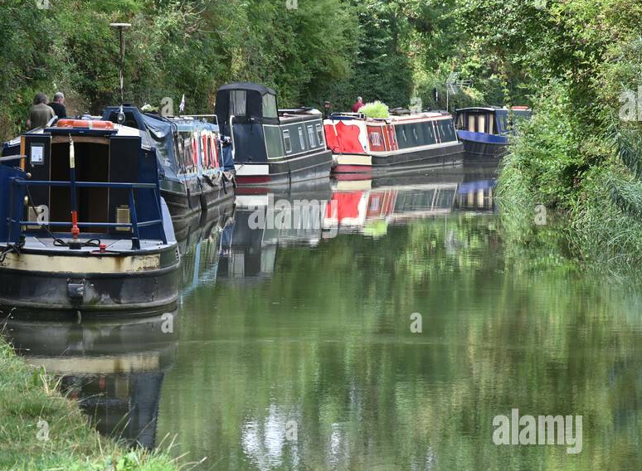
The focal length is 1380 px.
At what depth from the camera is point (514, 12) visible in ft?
89.5

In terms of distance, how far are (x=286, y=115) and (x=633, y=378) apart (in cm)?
2988

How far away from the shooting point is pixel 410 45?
62785 millimetres

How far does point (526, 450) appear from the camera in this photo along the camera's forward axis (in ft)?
34.5

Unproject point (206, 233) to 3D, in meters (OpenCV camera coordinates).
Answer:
(-2.33, -0.04, 28.10)

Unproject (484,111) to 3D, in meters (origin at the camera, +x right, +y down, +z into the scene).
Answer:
(6.61, -5.01, 55.91)

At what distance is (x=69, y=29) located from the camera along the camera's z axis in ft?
107

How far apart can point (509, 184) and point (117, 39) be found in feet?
40.1

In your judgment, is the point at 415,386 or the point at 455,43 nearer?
the point at 415,386

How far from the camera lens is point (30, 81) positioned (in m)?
32.5

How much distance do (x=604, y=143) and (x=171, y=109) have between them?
2153 cm

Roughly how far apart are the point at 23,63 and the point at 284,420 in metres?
21.6

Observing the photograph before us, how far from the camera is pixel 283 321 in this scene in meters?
16.7

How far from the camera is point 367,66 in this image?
59.6 metres

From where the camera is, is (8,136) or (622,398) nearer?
(622,398)

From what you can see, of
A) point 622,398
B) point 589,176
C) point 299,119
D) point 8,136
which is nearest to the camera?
point 622,398

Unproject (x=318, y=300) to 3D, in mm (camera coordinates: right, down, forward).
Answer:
(-28, 881, 18649)

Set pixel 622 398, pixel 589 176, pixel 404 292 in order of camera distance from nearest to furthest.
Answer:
1. pixel 622 398
2. pixel 404 292
3. pixel 589 176

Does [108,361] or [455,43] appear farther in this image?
[455,43]

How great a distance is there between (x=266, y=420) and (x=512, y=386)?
9.03 ft

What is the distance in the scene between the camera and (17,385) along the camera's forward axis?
413 inches

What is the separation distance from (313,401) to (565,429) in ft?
7.27

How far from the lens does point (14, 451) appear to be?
8251 mm
